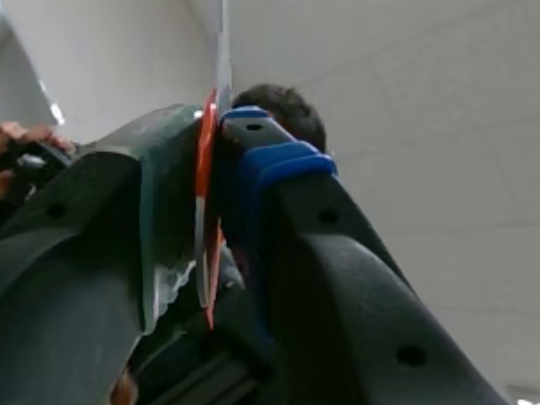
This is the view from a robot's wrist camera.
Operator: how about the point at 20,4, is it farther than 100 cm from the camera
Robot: Yes.
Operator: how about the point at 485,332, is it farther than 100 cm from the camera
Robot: Yes.
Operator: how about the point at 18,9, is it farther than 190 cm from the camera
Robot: Yes.
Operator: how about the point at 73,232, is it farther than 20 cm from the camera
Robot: No.
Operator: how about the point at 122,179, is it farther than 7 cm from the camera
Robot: Yes.
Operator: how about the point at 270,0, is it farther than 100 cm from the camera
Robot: Yes.
